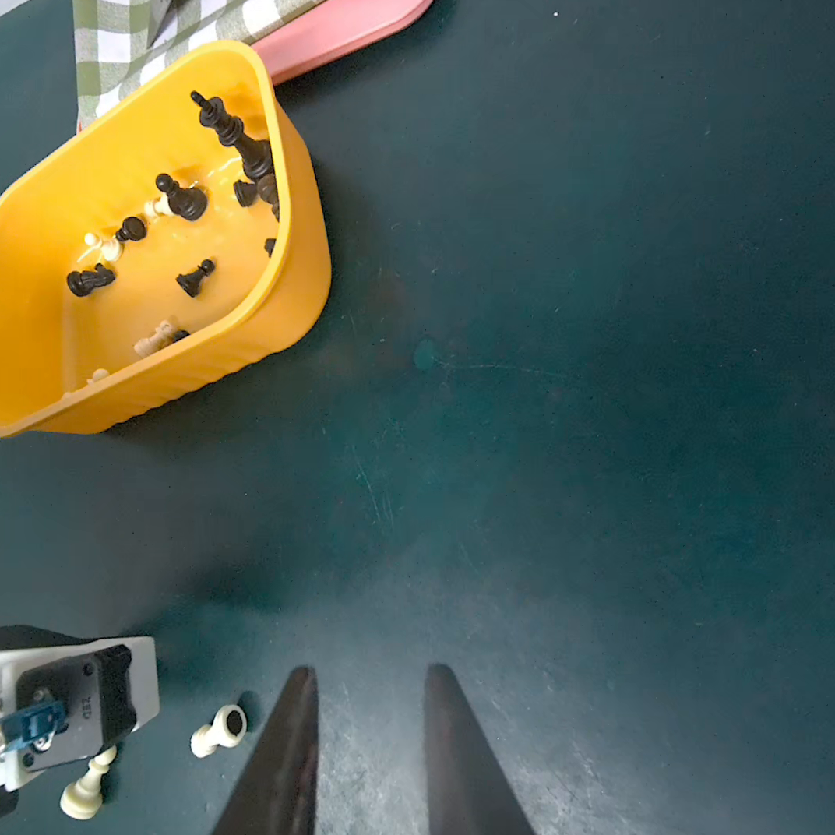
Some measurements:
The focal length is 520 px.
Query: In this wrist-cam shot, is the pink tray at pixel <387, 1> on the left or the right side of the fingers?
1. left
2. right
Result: 2
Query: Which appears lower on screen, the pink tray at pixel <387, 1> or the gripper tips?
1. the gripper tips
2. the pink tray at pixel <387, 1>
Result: 1
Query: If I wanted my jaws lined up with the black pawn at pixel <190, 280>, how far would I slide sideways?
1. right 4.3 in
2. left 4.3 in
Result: 2
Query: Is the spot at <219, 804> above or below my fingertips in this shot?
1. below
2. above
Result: 1
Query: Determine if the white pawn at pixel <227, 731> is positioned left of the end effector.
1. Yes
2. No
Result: 1
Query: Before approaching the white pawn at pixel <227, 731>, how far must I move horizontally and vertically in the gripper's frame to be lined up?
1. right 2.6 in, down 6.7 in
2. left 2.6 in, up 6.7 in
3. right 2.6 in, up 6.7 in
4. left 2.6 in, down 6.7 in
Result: 4
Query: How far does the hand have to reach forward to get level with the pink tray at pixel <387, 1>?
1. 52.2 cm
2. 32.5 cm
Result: 2
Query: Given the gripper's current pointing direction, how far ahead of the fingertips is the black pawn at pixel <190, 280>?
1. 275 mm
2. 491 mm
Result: 1
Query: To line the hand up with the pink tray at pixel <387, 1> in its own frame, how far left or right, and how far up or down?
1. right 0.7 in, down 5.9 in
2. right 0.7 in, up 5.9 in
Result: 2
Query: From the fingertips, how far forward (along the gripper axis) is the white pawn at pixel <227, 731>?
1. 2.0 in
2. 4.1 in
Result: 2
